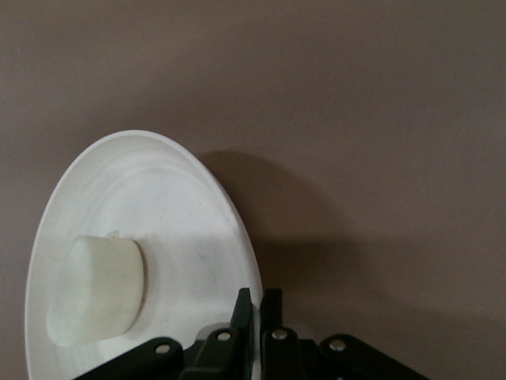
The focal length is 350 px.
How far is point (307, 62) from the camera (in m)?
0.211
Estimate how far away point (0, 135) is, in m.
0.350
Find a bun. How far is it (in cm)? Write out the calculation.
Position in the image: (96, 288)
Opposite edges: (95, 236), (95, 342)
Apparent size = 342 - 236 = 106 px
Physical size ~ 6.2 cm
Distance = focal length * physical size / apparent size = 350 * 6.2 / 106 = 20.5 cm
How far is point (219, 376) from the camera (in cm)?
9.0
